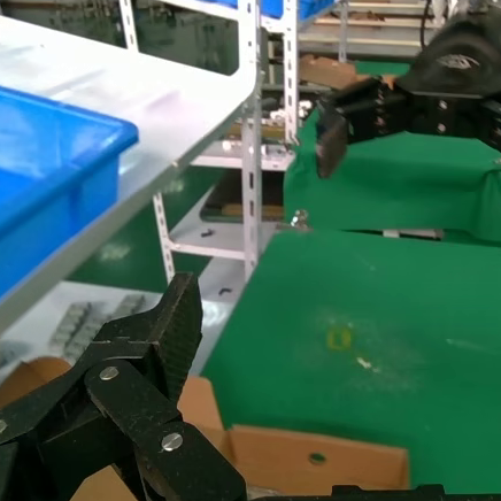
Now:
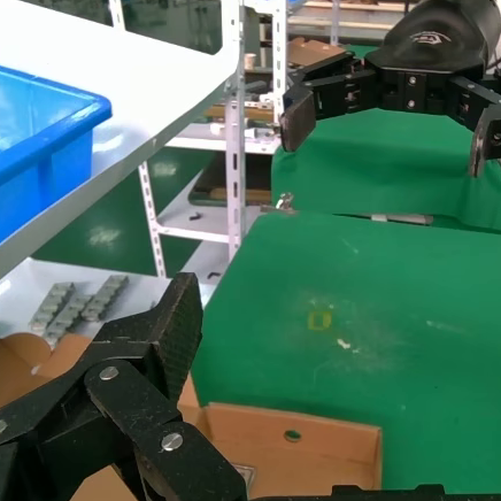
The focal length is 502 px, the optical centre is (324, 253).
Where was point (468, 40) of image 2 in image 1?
[495, 64]
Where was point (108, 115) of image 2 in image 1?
[135, 140]
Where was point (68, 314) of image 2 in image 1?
[85, 334]
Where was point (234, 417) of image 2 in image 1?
[259, 440]
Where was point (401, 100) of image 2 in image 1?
[430, 124]
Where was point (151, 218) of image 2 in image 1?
[163, 235]
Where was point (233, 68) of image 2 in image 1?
[251, 89]
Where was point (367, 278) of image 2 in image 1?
[385, 296]
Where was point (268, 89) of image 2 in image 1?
[278, 105]
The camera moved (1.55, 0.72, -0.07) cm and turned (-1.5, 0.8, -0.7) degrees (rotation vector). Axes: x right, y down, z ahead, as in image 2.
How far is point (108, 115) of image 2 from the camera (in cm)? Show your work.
Same point in image 1: (135, 140)
Lens distortion: small
Without the rotation = (135, 140) rotated by (1.5, -0.8, 0.7) degrees = (127, 123)
Parallax in x = 127 - 108 = 19 px
Pixels from centre = 127 - 324 = -197 px
Depth = (focal length * move right - pixels from centre * move ahead) / parallax = (502 * 1.55 - (-197) * (-0.07)) / 19 = (778.1 - 13.79) / 19 = 764.31 / 19 = 40.2 cm
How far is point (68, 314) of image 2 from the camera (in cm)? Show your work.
Same point in image 1: (85, 334)
Lens distortion: small
Without the rotation = (85, 334) rotated by (1.5, -0.8, 0.7) degrees = (76, 318)
Parallax in x = 76 - 68 = 8 px, too small to triangulate
Estimated depth: about 80.5 cm
